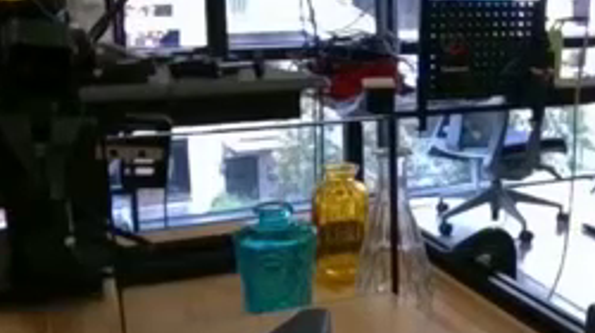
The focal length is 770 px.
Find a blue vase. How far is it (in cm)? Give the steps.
Position in the image: (274, 243)
Edges: (269, 202), (284, 308)
Apparent span = √((284 - 269)² + (308 - 202)²) = 107 px
Physical span ≈ 9.5 cm
Depth = focal length · physical span / apparent span = 770 · 9.5 / 107 = 68.4 cm
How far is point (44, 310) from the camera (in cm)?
68.2
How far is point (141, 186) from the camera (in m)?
0.591
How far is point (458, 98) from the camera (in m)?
2.617
